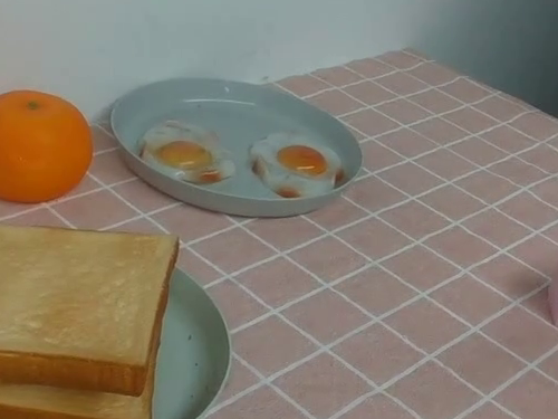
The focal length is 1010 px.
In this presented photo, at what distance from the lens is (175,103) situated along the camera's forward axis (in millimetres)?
823

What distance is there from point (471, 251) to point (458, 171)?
0.141 m

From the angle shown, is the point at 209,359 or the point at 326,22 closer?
the point at 209,359

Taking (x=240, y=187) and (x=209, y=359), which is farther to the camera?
(x=240, y=187)

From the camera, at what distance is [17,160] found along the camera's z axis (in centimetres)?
62.5

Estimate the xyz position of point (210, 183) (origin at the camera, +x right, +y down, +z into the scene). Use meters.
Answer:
(-0.051, -0.019, 0.752)

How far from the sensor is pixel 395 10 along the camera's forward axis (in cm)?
101.1

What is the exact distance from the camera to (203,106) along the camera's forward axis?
0.839 metres

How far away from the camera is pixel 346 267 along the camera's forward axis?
0.694 m

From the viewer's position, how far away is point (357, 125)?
2.983ft

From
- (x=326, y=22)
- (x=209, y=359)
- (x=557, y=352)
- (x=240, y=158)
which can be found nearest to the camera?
(x=209, y=359)

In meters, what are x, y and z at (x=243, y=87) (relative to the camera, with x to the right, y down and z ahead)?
(-0.030, -0.104, 0.855)

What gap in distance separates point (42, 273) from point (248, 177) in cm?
26.3

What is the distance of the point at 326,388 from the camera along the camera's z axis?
1.886ft

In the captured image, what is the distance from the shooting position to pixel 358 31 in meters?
0.984

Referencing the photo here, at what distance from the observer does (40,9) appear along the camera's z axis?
0.683 m

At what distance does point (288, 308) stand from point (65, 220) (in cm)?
15.9

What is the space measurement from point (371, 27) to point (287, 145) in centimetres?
24.0

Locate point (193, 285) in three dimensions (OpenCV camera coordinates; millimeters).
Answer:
(-50, 44, 586)

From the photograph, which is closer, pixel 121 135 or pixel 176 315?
pixel 176 315

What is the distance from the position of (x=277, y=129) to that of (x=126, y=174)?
15.2cm

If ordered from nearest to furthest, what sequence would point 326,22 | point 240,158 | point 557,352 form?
point 557,352
point 240,158
point 326,22

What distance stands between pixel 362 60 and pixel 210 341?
0.557 meters
